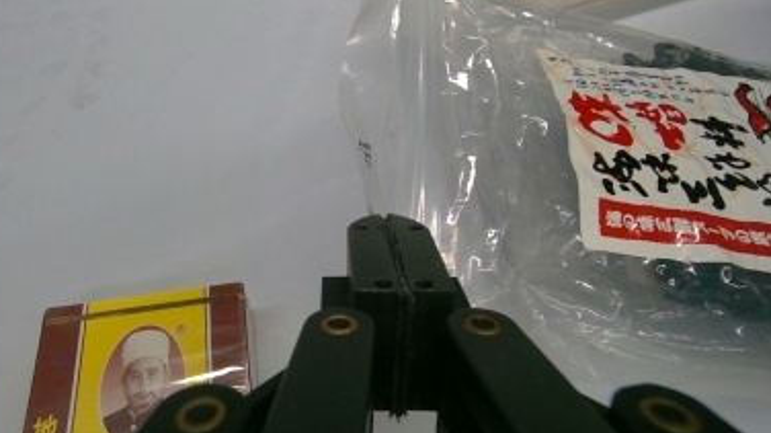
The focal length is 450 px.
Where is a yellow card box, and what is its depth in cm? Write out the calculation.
Position in the image: (132, 347)
Edge pixels: (31, 396), (248, 365)
Apparent size = sqrt((248 - 31)**2 + (396 - 365)**2) = 219 px
Real size ~ 5.7 cm
Depth = focal length * real size / apparent size = 450 * 5.7 / 219 = 11.7 cm
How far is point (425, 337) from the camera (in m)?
0.081
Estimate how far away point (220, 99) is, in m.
0.214
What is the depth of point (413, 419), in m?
0.131
